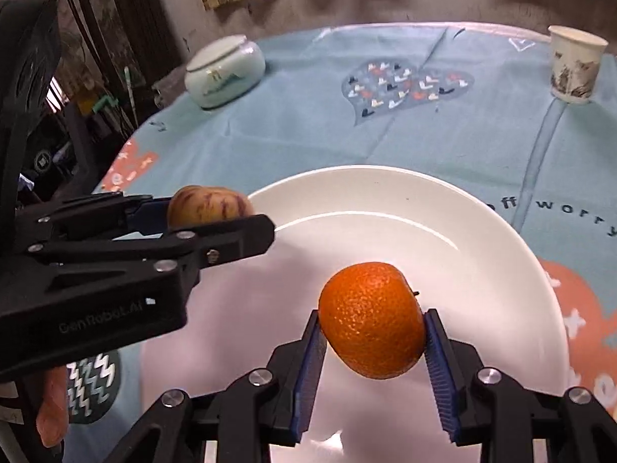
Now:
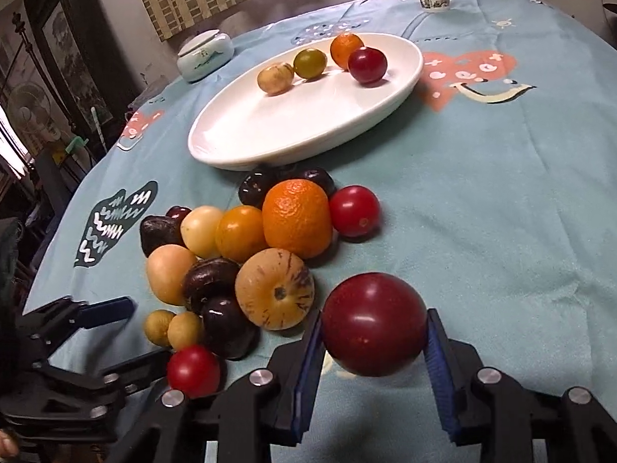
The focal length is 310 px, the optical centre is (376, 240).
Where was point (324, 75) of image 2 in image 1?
hidden
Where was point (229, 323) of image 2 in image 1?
out of view
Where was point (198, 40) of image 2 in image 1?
[216, 50]
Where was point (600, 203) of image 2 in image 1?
out of view
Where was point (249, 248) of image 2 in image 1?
out of view
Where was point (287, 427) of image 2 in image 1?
on the gripper
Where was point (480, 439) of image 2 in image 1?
on the gripper
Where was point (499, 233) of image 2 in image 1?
out of view
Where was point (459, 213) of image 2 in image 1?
out of view
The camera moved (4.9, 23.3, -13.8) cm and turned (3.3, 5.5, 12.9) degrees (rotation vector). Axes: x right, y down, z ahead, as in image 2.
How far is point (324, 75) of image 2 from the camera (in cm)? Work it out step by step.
Match in image 1: hidden, so can't triangulate
Depth ~ 33.1 cm
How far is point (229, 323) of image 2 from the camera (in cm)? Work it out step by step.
Match in image 1: out of view, so can't triangulate
Depth ~ 14.4 cm
